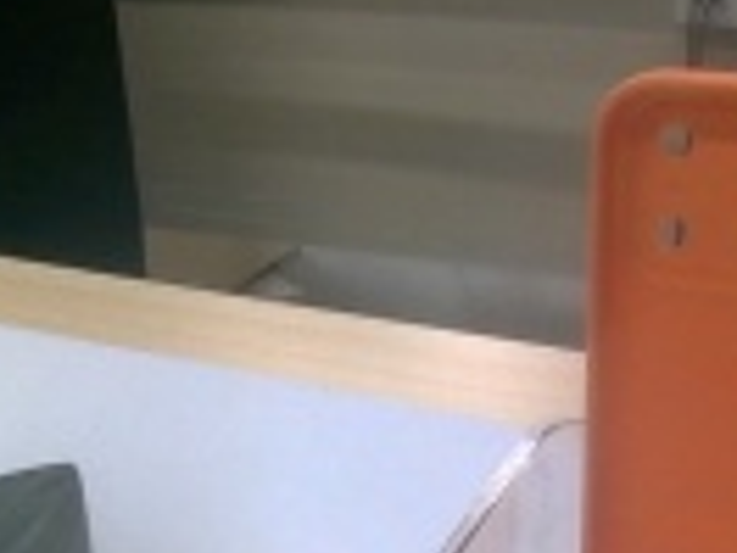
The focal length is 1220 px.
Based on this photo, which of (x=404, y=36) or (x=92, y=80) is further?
(x=404, y=36)

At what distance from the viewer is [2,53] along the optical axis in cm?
148.8

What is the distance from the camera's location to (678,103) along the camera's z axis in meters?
0.247

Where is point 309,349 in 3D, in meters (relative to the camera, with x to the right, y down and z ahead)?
(-0.024, 0.033, 0.554)

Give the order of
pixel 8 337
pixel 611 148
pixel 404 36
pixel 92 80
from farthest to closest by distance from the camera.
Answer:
pixel 404 36
pixel 92 80
pixel 8 337
pixel 611 148

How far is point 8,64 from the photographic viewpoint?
4.898 ft

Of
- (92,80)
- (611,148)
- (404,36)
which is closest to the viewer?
(611,148)

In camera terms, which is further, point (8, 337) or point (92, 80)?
point (92, 80)

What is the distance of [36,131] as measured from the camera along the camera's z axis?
1.518m

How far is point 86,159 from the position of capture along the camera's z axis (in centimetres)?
150.7

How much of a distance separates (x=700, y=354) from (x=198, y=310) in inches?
14.80

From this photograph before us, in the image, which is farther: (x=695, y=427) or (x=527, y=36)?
(x=527, y=36)

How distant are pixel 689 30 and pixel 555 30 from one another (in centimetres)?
17.7

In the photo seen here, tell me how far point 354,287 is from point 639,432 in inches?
77.73

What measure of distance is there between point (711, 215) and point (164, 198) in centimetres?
170.1

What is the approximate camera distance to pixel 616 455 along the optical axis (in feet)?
0.906

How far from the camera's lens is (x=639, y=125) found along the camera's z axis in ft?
0.831

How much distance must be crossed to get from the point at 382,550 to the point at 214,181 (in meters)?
1.527

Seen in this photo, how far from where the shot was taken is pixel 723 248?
254mm

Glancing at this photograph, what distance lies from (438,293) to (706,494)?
1.897 m

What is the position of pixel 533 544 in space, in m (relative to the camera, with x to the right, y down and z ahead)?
(0.041, 0.066, 0.294)

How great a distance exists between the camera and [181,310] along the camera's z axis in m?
0.607

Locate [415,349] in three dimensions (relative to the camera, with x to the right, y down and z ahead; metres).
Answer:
(0.023, 0.033, 0.543)
